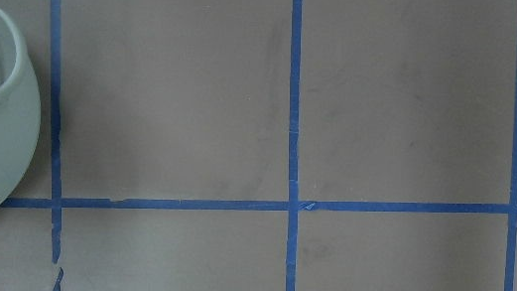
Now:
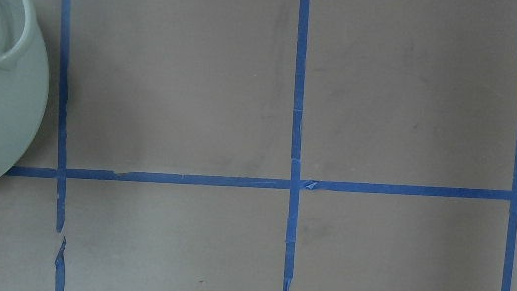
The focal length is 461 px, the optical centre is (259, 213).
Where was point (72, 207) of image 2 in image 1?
[68, 236]
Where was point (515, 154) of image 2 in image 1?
[511, 168]
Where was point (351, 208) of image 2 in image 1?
[351, 227]
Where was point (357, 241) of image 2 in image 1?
[358, 261]
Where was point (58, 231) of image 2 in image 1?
[54, 262]
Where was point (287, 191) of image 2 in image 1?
[285, 213]
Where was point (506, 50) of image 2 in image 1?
[498, 65]
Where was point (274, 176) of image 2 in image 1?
[272, 198]
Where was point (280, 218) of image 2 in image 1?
[279, 240]
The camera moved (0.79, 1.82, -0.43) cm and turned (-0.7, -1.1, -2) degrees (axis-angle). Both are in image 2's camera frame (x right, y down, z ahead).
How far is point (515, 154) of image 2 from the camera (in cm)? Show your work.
Same point in image 1: (511, 168)
Lens distortion: small
With the camera's turn undone = (511, 168) rotated by (0.7, 1.1, 2) degrees = (524, 171)
Parallax in y = 171 − 154 = 17 px
Pixels from centre = 171 − 213 = -42 px
Depth = (focal length × move down − pixels from centre × move ahead) ÷ parallax = (461 × 1.82 − (-42) × (-0.43)) ÷ 17 = (839.02 − 18.06) ÷ 17 = 820.96 ÷ 17 = 48.3 cm
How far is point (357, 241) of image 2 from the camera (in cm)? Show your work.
Same point in image 1: (358, 261)
Lens distortion: small
With the camera's turn undone = (358, 261) rotated by (0.7, 1.1, 2) degrees = (366, 259)
Parallax in y = 259 − 241 = 18 px
Pixels from centre = 259 − 213 = 46 px
Depth = (focal length × move down − pixels from centre × move ahead) ÷ parallax = (461 × 1.82 − 46 × (-0.43)) ÷ 18 = (839.02 − (-19.78)) ÷ 18 = 858.8 ÷ 18 = 47.7 cm
